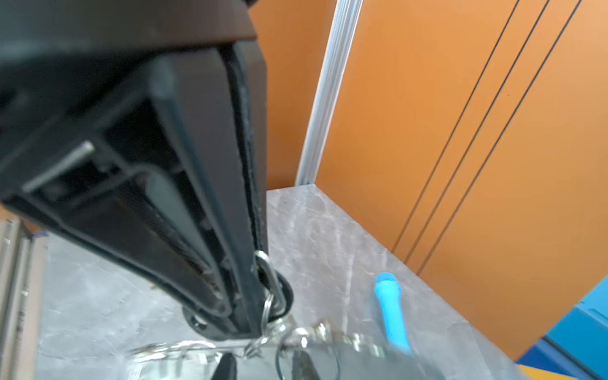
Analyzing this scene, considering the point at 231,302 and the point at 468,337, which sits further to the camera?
the point at 468,337

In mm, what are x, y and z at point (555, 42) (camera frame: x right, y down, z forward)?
(356, -197, 476)

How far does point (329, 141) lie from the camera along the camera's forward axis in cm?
86.0

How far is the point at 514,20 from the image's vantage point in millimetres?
508

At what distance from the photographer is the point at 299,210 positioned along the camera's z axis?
78.7 cm

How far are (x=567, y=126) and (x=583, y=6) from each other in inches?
5.79

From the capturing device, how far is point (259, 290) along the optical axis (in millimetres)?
82

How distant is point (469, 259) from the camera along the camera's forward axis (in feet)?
1.945

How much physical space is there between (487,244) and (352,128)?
38.8 centimetres

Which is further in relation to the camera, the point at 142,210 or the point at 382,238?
the point at 382,238

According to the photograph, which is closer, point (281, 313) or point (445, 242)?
point (281, 313)

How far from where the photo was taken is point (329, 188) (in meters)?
0.878

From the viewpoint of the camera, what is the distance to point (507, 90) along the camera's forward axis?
0.523m

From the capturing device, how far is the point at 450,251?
2.026 feet

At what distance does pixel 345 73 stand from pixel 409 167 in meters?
0.292

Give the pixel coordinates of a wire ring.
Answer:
[329,379]

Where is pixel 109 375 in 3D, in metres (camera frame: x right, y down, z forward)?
(-0.262, 0.235, 0.339)

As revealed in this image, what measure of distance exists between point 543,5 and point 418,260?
454mm

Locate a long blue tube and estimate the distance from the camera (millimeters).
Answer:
(392,311), 525 millimeters
